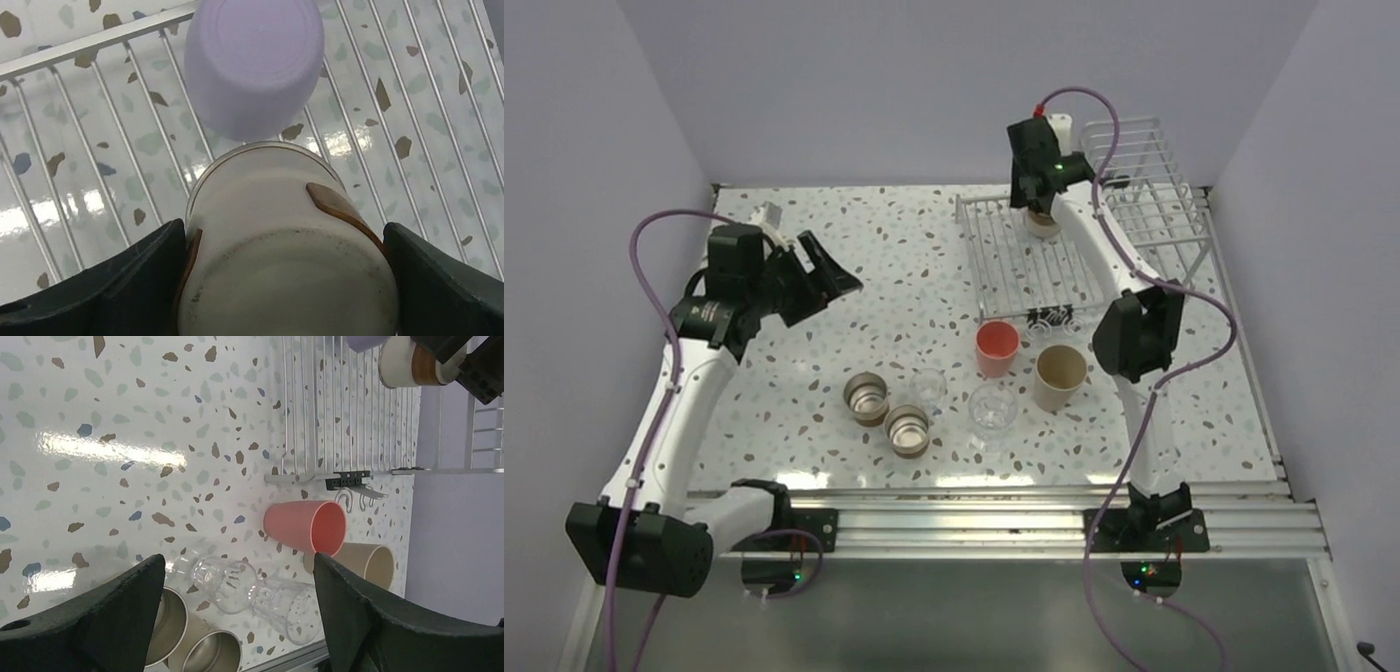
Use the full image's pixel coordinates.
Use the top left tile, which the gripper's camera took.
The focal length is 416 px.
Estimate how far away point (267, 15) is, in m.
0.169
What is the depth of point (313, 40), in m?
0.173
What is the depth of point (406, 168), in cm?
33.8
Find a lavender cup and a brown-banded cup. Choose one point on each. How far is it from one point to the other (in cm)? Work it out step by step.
Lavender cup: pixel (252, 49), depth ≈ 16.9 cm
Brown-banded cup: pixel (288, 283), depth ≈ 11.0 cm
Difference across the image ≈ 8.2 cm
Depth difference = 16.9 - 11.0 = 5.9 cm
Total distance = √(difference across the image² + depth difference²) = √(8.2² + 5.9²) = 10.1 cm
